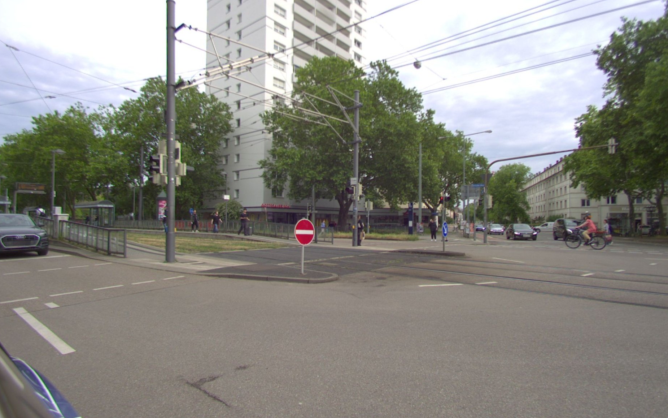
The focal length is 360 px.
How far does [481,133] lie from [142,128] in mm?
43963

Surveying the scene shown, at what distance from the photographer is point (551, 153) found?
22063 millimetres

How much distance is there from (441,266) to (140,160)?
2144 inches

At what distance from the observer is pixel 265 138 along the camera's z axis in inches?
2094

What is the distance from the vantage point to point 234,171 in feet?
188

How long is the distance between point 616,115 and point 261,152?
41713 mm

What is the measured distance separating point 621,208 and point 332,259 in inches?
2855

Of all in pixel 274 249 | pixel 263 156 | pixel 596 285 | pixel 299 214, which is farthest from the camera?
pixel 299 214

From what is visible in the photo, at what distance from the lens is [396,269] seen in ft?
32.4

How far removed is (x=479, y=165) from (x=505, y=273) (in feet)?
181

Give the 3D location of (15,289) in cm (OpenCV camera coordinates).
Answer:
(-641, 157, 718)

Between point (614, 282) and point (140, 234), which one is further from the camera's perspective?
point (140, 234)

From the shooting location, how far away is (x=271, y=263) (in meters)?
11.0

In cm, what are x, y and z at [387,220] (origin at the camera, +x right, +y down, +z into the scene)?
(1068, 234, 7246)

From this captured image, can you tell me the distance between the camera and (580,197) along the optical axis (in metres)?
75.6

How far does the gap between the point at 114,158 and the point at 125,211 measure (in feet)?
97.5

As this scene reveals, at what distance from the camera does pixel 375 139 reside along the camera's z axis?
48.0m

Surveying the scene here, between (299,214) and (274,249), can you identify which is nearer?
(274,249)

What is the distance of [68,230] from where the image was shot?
16002mm

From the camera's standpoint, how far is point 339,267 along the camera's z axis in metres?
10.3

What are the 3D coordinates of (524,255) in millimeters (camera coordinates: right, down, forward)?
(7575, 1805, 14427)

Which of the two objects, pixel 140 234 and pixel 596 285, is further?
pixel 140 234

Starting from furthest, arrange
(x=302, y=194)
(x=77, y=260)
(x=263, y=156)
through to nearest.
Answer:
1. (x=263, y=156)
2. (x=302, y=194)
3. (x=77, y=260)
